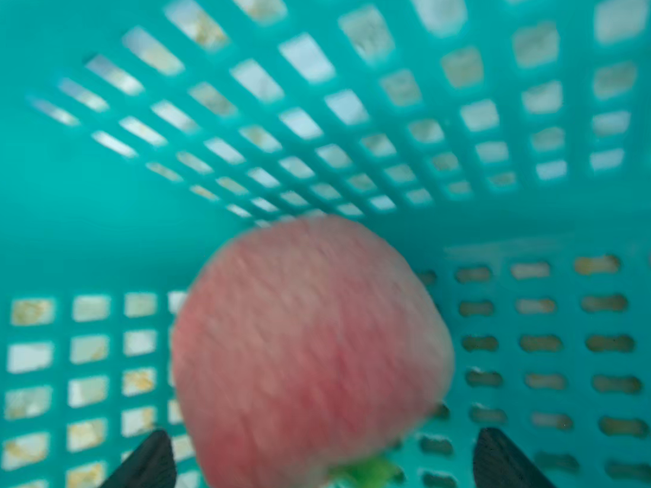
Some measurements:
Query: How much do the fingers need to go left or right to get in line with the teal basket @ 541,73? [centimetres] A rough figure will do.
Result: Right: 4 cm.
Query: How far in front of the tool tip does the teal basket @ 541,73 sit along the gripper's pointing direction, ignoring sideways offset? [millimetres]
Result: Approximately 13 mm.
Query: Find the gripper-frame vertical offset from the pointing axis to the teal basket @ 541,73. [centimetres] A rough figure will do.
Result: Up: 8 cm.
